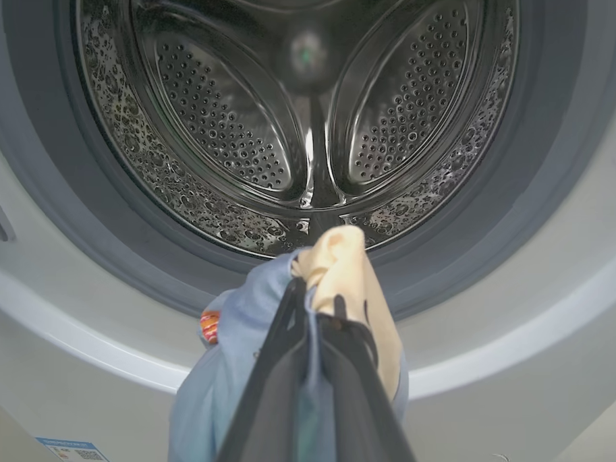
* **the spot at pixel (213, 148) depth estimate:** 54.7 centimeters.
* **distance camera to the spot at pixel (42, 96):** 18.1 centimeters.
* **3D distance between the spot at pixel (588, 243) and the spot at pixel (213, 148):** 49.7 centimeters.
